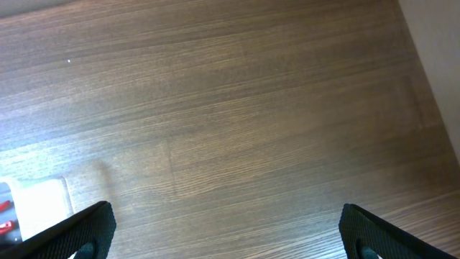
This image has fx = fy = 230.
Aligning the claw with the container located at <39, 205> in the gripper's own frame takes 303 mm left and 195 mm down.
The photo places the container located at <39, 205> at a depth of 370 mm.
